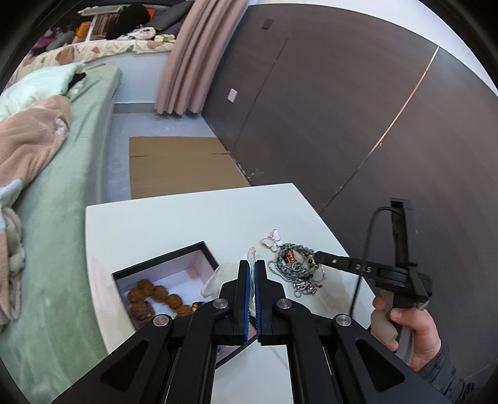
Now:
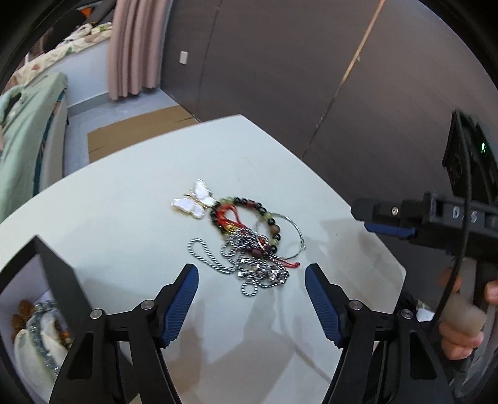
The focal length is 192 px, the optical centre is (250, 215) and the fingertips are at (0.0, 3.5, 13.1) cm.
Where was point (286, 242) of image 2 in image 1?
[316, 273]
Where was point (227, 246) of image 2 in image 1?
[288, 270]
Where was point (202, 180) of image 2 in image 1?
[275, 230]
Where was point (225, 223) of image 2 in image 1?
[289, 257]
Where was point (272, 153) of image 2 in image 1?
[310, 217]
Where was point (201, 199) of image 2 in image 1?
[276, 241]
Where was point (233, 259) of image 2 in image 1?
[291, 277]
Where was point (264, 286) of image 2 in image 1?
[304, 293]
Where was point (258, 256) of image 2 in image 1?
[303, 277]
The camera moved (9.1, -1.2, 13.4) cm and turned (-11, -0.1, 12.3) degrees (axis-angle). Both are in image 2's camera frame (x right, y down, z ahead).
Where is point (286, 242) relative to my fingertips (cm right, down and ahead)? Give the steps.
Match in image 1: (316, 273)
Lens distortion: too large to triangulate
Depth by eye: about 18.2 cm
Right of the camera = (x - centre x) * depth / focal length = (286 - 250) * 18.2 / 192 = 3.4 cm
Down from the camera = (y - centre y) * depth / focal length = (242 - 215) * 18.2 / 192 = 2.6 cm
Offset = (right, down, depth) - fingertips = (3.4, 2.6, 18.2) - (0.0, 3.5, 13.1) = (3.4, -0.9, 5.1) cm
Between the fingers? no
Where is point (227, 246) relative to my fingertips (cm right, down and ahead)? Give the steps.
Match in image 1: (288, 270)
Lens distortion: small
Corrected for the turn = (288, 270) rotated by (11, 0.1, -12.3) degrees = (294, 223)
Parallax in x = 294 - 227 = 67 px
Pixels from centre = 294 - 250 = 44 px
Depth = (focal length * move right - pixels from centre * move ahead) / parallax = (192 * 9.1 - 44 * 13.4) / 67 = (1747.2 - 589.6) / 67 = 1157.6 / 67 = 17.3 cm
Right of the camera = (x - centre x) * depth / focal length = (227 - 250) * 17.3 / 192 = -2.1 cm
Down from the camera = (y - centre y) * depth / focal length = (246 - 215) * 17.3 / 192 = 2.8 cm
Offset = (right, down, depth) - fingertips = (-2.1, 2.8, 17.3) - (0.0, 3.5, 13.1) = (-2.1, -0.7, 4.2) cm
Between the fingers? no
